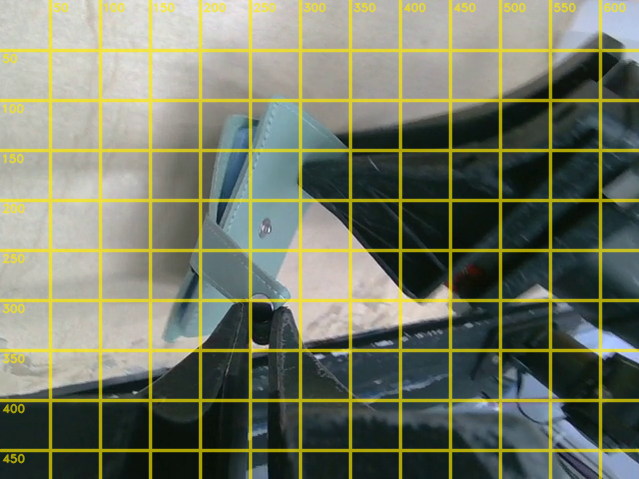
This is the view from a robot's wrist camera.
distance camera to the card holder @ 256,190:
17.4 centimeters.
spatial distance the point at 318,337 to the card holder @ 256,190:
16.8 centimeters.
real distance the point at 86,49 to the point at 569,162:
16.5 centimeters.
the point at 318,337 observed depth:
31.3 centimeters.
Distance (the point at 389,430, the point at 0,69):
17.0 centimeters.
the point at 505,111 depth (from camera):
17.6 centimeters.
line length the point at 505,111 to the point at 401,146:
4.4 centimeters.
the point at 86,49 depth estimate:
14.7 centimeters.
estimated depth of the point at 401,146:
19.9 centimeters.
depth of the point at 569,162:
13.2 centimeters.
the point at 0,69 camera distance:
13.7 centimeters.
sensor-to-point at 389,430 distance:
3.3 centimeters.
